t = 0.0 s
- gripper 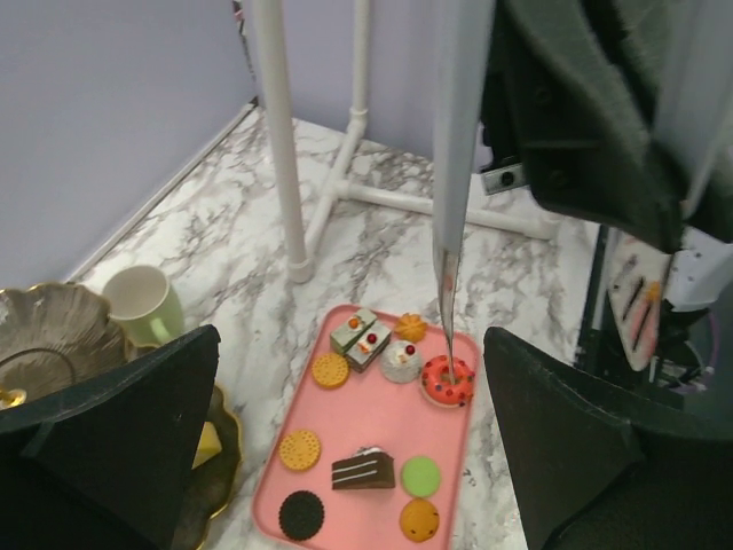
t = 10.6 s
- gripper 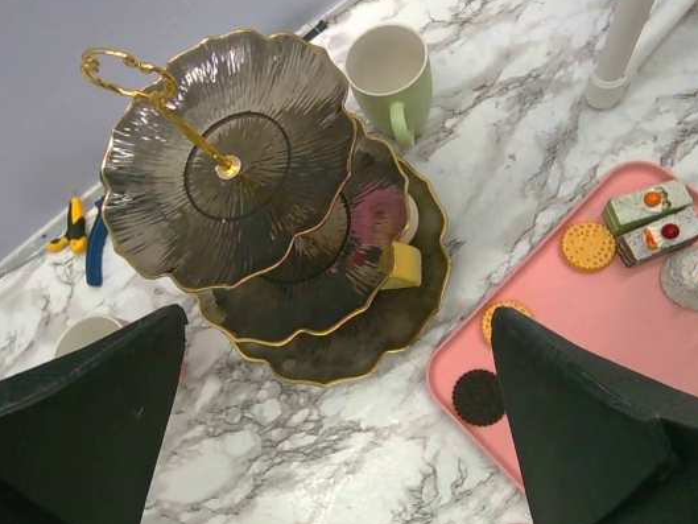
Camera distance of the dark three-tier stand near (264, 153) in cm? About 31.9 cm
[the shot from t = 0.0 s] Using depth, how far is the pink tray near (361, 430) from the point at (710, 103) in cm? About 51.4 cm
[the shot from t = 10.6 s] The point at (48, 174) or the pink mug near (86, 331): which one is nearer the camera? The pink mug near (86, 331)
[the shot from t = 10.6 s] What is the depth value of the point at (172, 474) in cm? About 52.8 cm
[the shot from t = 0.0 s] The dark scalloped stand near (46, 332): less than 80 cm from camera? Yep
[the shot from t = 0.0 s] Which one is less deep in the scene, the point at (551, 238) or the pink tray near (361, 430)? The pink tray near (361, 430)
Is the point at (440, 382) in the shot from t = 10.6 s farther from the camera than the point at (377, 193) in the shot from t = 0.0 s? Nope
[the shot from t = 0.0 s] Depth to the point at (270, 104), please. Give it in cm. About 43.1 cm
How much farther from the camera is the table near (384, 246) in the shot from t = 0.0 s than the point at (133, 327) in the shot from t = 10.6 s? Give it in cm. 60.3 cm
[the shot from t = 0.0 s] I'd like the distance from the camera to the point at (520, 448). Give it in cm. About 11.4 cm
